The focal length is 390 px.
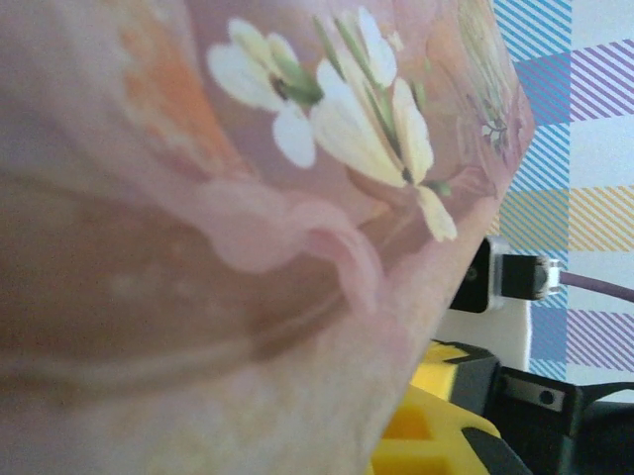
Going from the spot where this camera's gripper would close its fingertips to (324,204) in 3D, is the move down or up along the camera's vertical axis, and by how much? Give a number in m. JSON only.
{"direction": "up", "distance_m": 0.040}

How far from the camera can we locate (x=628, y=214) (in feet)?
1.651

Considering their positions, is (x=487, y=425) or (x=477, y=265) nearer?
(x=487, y=425)

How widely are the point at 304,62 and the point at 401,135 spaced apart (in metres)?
0.025

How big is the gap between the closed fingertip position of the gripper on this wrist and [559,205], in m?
0.573

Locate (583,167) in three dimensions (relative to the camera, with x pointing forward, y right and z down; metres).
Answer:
(0.517, 0.366, -0.096)

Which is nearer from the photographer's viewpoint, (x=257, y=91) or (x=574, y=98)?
(x=257, y=91)

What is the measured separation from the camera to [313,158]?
0.189 ft

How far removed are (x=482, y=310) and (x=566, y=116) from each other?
1.477 feet

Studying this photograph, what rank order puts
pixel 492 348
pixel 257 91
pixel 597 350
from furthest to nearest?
pixel 597 350, pixel 492 348, pixel 257 91

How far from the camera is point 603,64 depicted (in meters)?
0.482

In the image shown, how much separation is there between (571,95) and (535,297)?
1.460 ft

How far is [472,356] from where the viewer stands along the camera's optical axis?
161 millimetres

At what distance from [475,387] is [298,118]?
14.3 centimetres

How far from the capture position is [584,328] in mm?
559

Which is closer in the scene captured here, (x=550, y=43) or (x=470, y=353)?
(x=470, y=353)

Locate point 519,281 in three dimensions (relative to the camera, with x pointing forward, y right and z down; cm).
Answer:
(19.7, 10.6, 2.2)

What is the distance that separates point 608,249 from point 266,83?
2.046 feet

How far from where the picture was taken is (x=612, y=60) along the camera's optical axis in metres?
0.477

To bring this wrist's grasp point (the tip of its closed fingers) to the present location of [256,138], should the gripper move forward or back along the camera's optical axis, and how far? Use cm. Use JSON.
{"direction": "back", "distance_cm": 4.1}

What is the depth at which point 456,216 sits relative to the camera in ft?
0.275

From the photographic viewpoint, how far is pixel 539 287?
0.194 m

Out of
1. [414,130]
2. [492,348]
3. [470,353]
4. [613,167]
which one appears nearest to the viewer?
[414,130]

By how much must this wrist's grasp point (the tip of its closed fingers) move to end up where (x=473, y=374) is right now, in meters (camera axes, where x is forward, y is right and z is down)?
(0.062, 0.064, 0.019)

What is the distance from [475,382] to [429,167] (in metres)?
0.112

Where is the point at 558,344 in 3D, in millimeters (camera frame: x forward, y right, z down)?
(583, 374, 161)

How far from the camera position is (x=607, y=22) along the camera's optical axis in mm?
471
